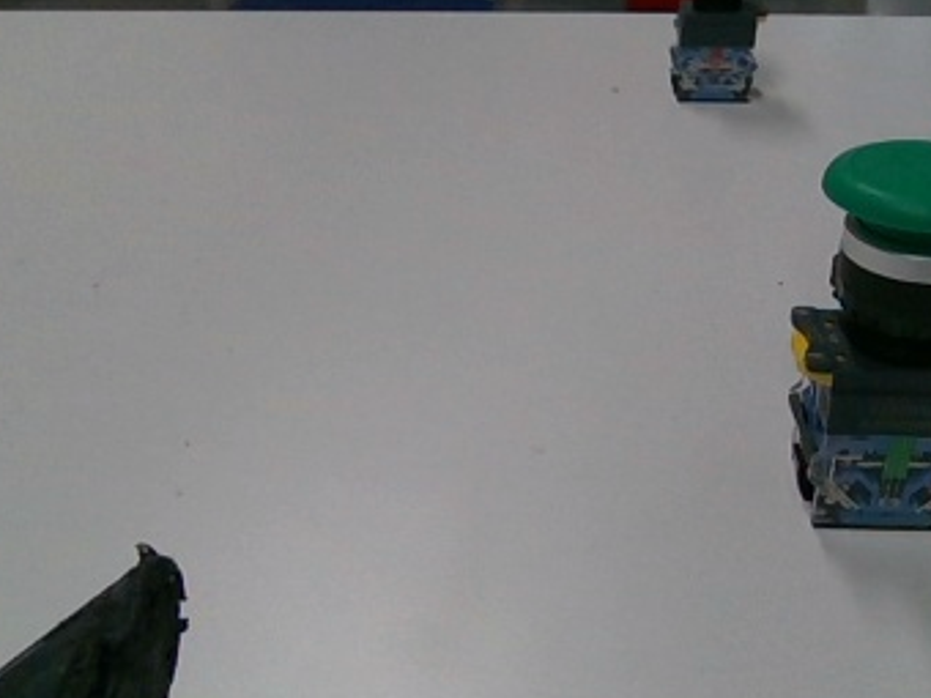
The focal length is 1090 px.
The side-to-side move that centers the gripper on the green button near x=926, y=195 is 6.5 centimetres right.
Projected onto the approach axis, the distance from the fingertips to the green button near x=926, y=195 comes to 11.2 centimetres.
